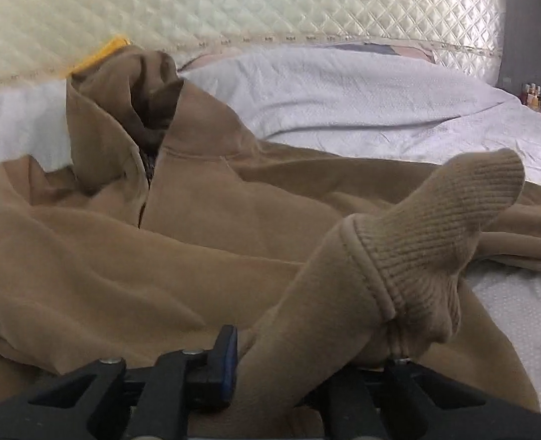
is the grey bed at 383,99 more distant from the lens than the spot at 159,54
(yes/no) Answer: yes
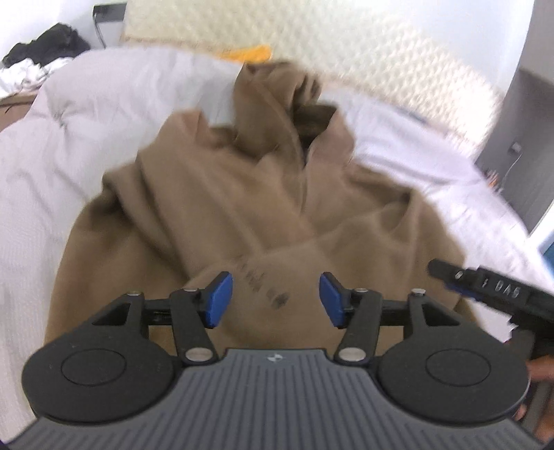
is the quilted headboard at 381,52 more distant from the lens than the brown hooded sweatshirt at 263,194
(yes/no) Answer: yes
